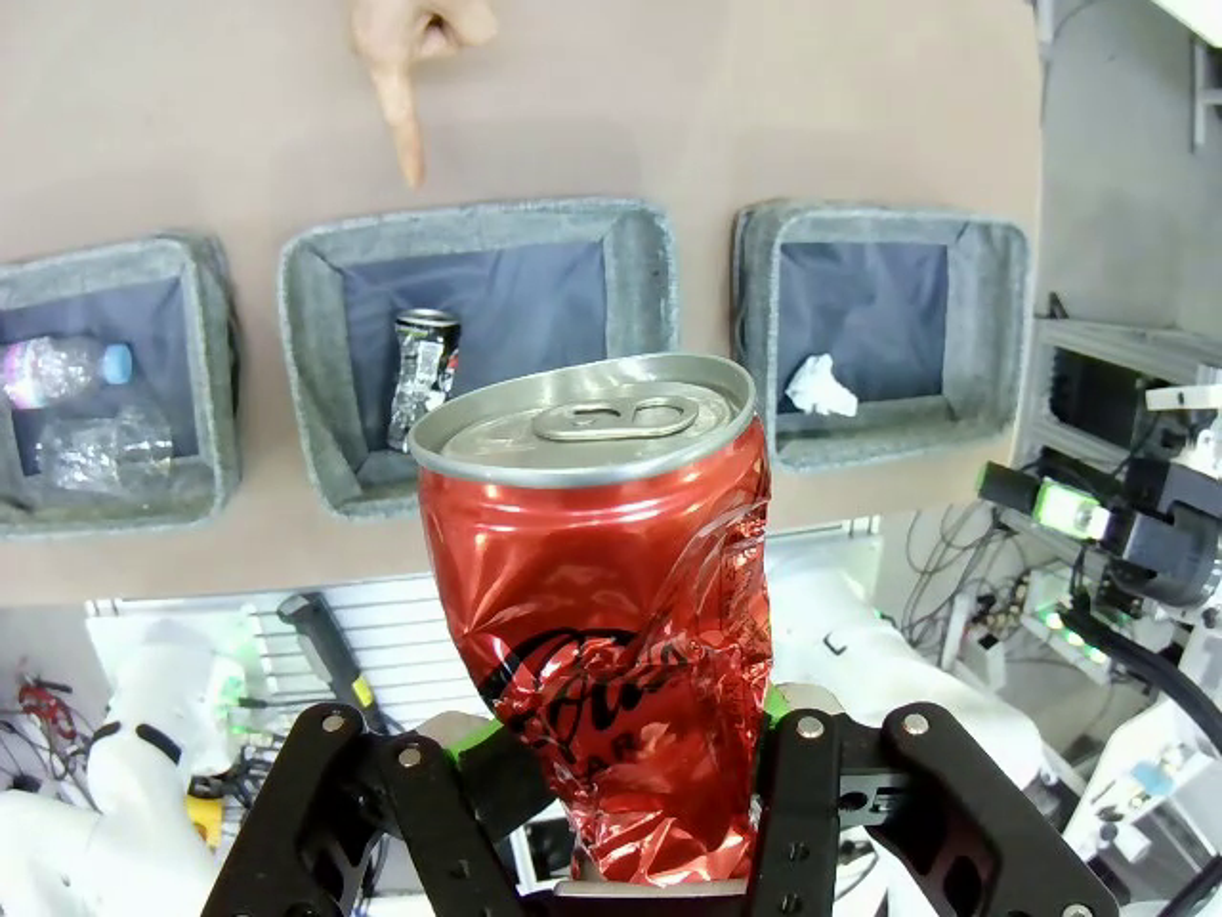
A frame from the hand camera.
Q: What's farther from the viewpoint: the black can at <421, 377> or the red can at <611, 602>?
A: black can
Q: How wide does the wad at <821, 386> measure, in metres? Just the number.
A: 0.048
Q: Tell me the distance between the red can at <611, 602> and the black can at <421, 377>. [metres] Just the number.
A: 0.455
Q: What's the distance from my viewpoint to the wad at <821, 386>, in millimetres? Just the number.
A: 611
